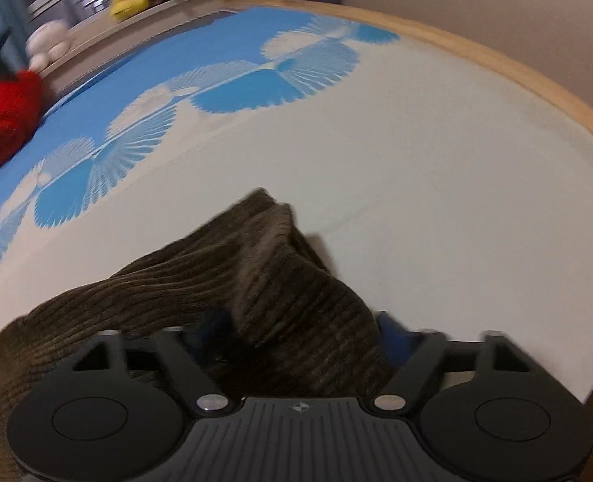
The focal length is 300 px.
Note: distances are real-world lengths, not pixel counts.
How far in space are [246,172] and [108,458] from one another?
0.24m

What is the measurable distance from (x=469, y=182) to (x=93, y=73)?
1.27 metres

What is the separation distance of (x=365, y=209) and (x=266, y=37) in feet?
1.66

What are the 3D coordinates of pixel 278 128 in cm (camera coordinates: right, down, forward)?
(-1.8, -11.0, 28.2)

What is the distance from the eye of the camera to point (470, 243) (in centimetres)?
16.8

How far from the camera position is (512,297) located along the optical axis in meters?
0.14

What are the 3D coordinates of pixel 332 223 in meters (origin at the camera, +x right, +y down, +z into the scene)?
(0.024, -0.012, 0.200)

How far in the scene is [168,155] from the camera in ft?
0.99

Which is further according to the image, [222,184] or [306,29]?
[306,29]

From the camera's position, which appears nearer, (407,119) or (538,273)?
(538,273)

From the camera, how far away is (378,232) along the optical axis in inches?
7.39

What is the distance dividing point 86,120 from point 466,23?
949mm

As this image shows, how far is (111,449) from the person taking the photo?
3.7 centimetres

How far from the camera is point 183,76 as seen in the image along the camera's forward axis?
0.47 metres

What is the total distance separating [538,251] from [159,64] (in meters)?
0.79

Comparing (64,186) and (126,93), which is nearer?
(64,186)

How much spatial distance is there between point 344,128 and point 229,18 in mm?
803

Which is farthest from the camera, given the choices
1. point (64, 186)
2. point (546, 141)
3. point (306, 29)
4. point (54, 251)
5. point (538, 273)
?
point (306, 29)

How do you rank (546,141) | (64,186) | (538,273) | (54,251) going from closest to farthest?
(538,273), (546,141), (54,251), (64,186)

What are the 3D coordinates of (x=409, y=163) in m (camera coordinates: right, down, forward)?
(0.088, -0.060, 0.219)

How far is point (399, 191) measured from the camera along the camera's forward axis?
20.5 cm

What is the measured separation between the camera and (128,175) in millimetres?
297

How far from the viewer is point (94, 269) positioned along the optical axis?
22.0 centimetres
